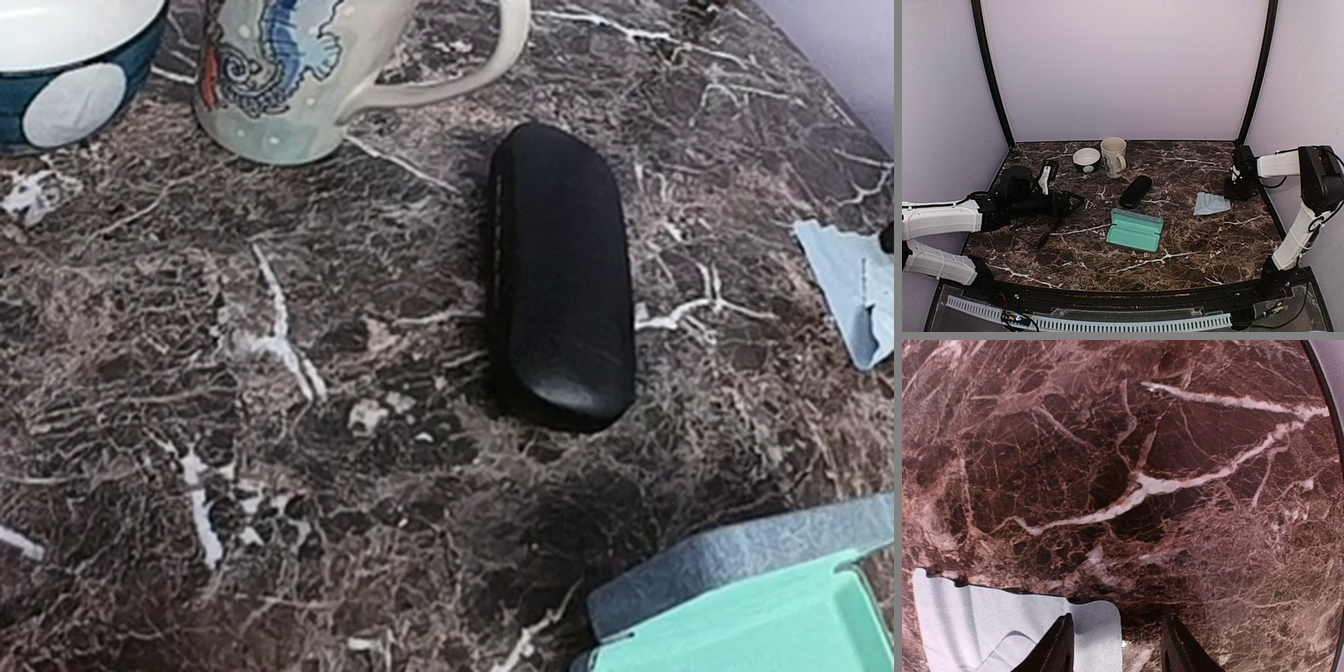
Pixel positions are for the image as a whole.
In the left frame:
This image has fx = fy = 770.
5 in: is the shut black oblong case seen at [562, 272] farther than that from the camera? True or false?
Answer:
True.
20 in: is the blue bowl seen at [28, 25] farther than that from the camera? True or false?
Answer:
False.
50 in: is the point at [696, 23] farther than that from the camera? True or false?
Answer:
False.
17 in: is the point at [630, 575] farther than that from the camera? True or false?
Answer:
False.
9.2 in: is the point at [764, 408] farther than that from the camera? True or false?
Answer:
True.
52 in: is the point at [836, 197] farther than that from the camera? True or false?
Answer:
False.
